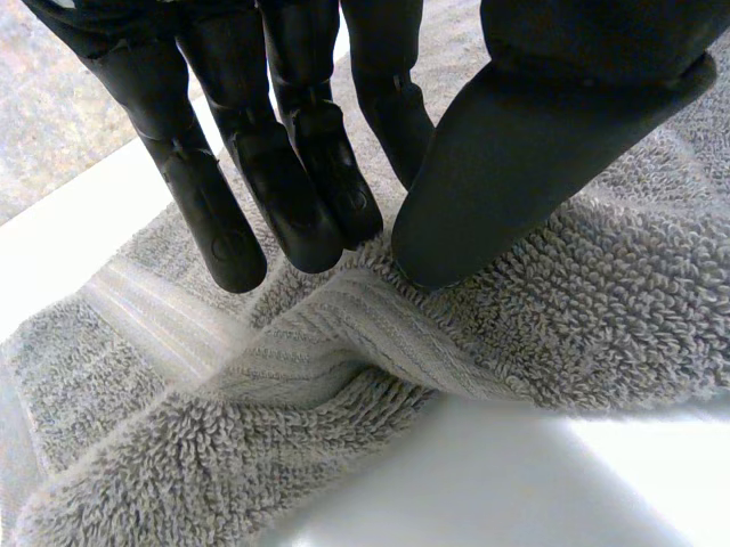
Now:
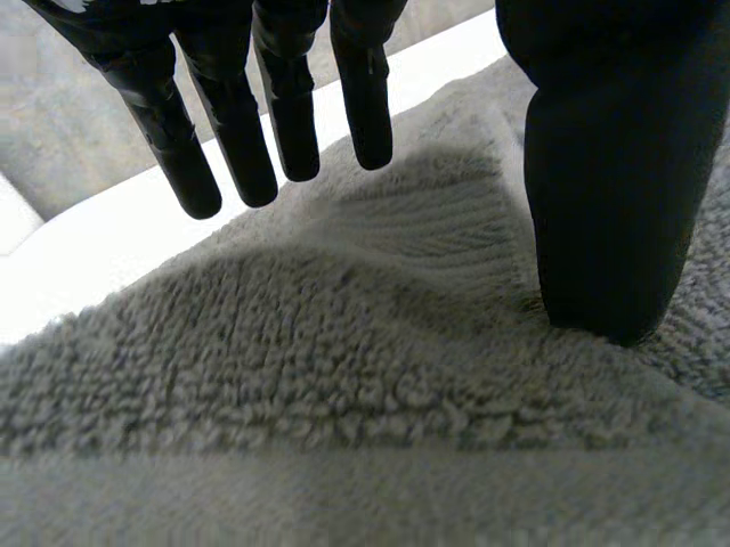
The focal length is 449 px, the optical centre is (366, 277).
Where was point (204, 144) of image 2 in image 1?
[98, 164]
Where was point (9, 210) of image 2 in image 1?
out of view
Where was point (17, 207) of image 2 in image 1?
out of view
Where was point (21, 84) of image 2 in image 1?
out of view
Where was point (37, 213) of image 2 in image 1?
out of view
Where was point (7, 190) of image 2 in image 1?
out of view
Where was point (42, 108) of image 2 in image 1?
out of view
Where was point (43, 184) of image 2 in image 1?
out of view
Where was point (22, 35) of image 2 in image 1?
out of view
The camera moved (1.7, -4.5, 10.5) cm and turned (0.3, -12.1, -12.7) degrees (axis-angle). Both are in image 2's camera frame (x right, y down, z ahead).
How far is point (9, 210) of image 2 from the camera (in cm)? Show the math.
Same point in image 1: out of view, so can't triangulate
Depth by eye ≈ 54.3 cm
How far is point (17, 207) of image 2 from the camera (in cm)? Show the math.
Same point in image 1: out of view, so can't triangulate
Depth by eye ≈ 56.0 cm
